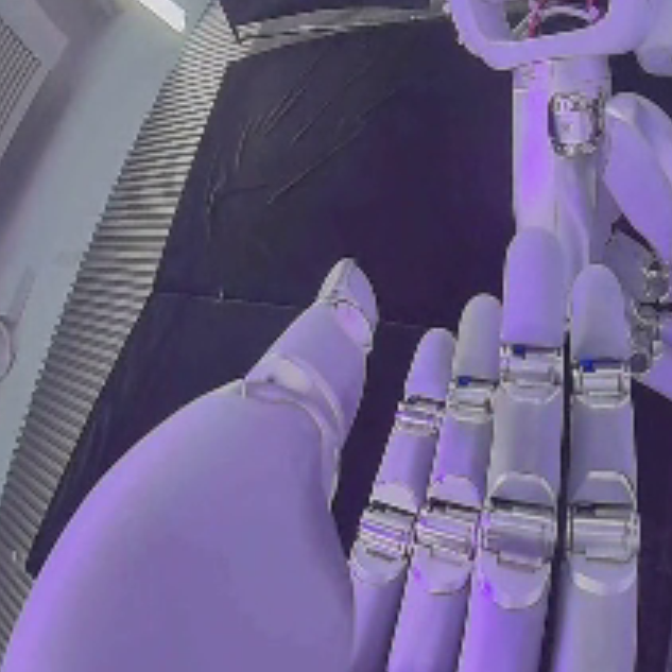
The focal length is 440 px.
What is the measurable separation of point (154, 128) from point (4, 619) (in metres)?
1.47

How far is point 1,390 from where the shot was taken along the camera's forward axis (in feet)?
4.51

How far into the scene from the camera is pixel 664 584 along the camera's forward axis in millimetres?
534

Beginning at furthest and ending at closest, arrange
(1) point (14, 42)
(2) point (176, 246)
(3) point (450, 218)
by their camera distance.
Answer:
(1) point (14, 42)
(2) point (176, 246)
(3) point (450, 218)

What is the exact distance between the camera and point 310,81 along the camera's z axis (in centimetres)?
116.1

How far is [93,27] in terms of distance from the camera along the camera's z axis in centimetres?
207.5

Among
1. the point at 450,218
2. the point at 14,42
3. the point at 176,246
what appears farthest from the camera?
the point at 14,42

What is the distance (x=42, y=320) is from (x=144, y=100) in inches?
32.78

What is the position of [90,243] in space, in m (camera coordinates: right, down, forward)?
(-0.878, -0.297, 1.405)

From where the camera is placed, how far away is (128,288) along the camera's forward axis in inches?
48.04

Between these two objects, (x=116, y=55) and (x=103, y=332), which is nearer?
(x=103, y=332)

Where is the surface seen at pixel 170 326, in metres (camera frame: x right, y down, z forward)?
(-0.425, -0.028, 1.060)

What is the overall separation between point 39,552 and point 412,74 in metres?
1.39

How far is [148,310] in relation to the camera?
3.661 ft

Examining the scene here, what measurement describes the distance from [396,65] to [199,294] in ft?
2.30

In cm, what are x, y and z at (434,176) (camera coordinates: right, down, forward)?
(21.3, -27.9, 91.1)

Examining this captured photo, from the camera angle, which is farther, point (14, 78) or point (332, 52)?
point (14, 78)

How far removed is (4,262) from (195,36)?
3.858ft

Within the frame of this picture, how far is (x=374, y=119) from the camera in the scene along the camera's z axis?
1.03 m

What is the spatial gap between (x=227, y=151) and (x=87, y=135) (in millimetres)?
1037

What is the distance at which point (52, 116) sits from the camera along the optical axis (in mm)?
1879

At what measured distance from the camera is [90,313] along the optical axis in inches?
49.99
